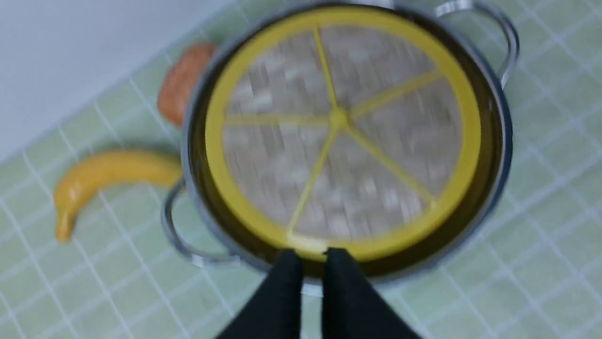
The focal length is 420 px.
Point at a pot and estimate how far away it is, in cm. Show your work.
Pixel: (251, 241)
Opposite edges: (182, 144), (511, 144)
Size in the image = 511 − 182 = 329 px
Real size ≈ 25.6 cm
Depth = focal length × real size / size in the image = 420 × 25.6 / 329 = 32.7 cm
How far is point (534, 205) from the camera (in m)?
0.389
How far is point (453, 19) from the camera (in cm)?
42.1
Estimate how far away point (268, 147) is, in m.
0.331
